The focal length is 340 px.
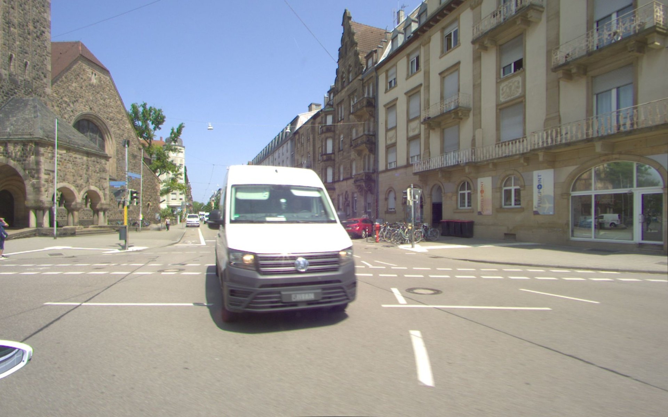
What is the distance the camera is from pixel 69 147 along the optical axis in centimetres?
2630

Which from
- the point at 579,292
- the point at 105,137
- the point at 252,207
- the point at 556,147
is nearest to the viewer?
the point at 252,207

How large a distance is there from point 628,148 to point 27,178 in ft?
117

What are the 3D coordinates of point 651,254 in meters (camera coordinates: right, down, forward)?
(12.37, 1.47, 13.32)

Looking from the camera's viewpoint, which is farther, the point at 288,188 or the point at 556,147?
the point at 556,147

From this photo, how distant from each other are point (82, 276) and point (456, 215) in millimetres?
20729

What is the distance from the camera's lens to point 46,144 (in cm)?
2461

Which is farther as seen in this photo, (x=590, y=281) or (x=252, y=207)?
(x=590, y=281)

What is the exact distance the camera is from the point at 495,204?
797 inches

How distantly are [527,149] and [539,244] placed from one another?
4965 millimetres

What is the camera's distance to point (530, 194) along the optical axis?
1813 centimetres

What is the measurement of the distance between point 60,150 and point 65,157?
3943 mm

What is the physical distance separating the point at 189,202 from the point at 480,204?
37.6 meters

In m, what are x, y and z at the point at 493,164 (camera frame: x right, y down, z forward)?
(9.30, -2.83, 19.97)

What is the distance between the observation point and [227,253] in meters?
4.77

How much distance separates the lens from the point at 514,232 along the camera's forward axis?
1901 centimetres

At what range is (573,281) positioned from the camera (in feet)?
29.2

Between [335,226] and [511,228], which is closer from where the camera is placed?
[335,226]

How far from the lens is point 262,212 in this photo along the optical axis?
6.95m

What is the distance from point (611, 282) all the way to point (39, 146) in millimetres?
32825

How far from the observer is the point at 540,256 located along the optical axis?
13776mm

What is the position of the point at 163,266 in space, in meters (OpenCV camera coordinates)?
(-5.57, 1.63, 11.15)

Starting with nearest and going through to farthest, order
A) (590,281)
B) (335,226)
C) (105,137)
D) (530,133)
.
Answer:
1. (335,226)
2. (590,281)
3. (530,133)
4. (105,137)
